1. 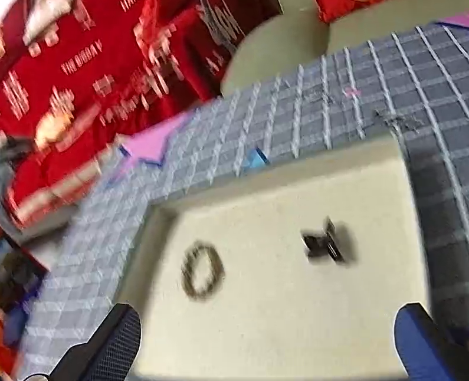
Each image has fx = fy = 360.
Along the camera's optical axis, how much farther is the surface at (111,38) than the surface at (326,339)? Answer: 1374mm
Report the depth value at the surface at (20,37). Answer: 1696mm
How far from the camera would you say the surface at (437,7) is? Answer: 674mm
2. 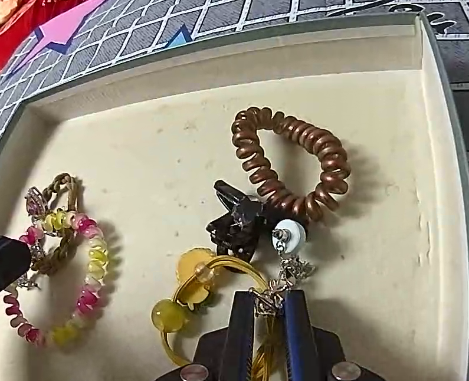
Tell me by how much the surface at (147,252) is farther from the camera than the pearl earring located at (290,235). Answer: 36mm
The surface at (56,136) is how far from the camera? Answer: 264mm
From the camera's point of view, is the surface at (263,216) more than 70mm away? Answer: yes
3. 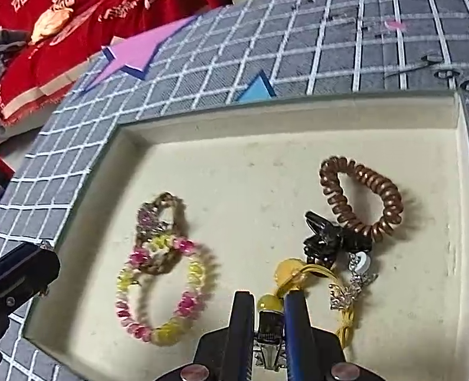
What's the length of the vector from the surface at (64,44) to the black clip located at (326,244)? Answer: 1365mm
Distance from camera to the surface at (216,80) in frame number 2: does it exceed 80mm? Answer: yes
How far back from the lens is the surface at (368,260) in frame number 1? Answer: 263mm
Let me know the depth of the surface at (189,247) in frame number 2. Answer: 160mm
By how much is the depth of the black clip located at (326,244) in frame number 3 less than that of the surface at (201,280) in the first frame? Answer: 157mm
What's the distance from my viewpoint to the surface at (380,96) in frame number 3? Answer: 216mm
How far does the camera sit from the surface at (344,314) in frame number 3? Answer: 175mm
